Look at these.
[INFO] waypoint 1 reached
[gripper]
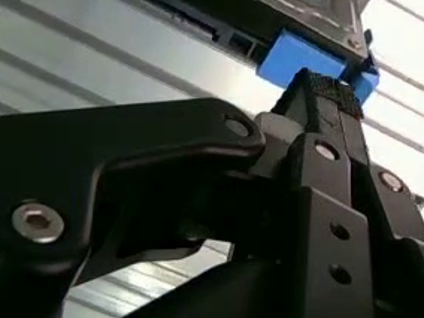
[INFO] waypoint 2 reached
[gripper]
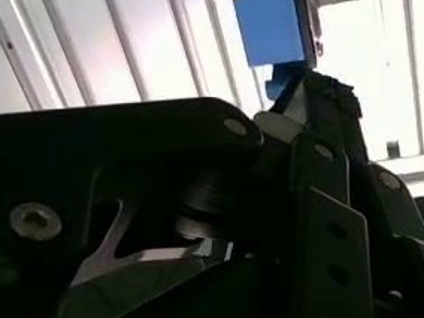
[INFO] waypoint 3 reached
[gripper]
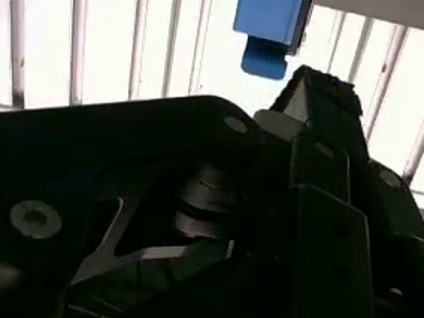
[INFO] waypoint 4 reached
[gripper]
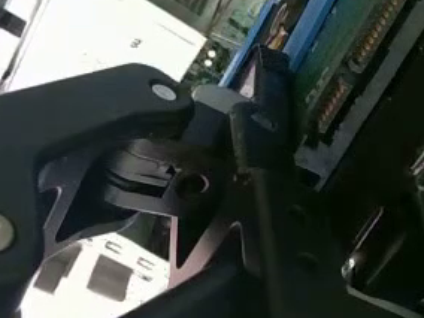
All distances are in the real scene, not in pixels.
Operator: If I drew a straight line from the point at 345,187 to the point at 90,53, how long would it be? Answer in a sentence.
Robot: As the crow flies, the point at 345,187 to the point at 90,53 is 22.6 cm.
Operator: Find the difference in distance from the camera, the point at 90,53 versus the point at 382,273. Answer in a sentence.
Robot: The point at 90,53 is more remote from the camera than the point at 382,273 by 20.1 cm.
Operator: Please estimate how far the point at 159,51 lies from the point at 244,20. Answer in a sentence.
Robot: The actual distance between the point at 159,51 and the point at 244,20 is close to 14.9 cm.
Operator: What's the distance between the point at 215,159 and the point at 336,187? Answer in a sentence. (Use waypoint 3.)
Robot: The straight-line distance between the point at 215,159 and the point at 336,187 is 2.4 cm.
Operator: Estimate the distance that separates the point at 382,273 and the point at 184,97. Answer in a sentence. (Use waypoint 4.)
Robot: The estimated distance from the point at 184,97 to the point at 382,273 is 5.3 cm.
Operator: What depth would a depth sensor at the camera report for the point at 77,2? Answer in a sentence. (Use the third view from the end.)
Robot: Seen from the camera, the point at 77,2 lies at a depth of 38.4 cm.
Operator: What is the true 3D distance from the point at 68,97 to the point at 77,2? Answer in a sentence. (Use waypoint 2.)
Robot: The straight-line distance between the point at 68,97 and the point at 77,2 is 7.2 cm.
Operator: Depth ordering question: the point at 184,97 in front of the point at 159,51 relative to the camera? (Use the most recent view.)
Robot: Yes.
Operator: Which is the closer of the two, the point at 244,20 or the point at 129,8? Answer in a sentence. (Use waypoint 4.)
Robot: Looking at the point at 244,20 and the point at 129,8, what sits nearer the lens is the point at 129,8.
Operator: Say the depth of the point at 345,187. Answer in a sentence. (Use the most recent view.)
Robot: The point at 345,187 lies at roughly 12.0 cm from the camera.
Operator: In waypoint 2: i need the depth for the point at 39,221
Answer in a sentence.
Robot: The point at 39,221 appears at a camera distance of 7.6 cm.
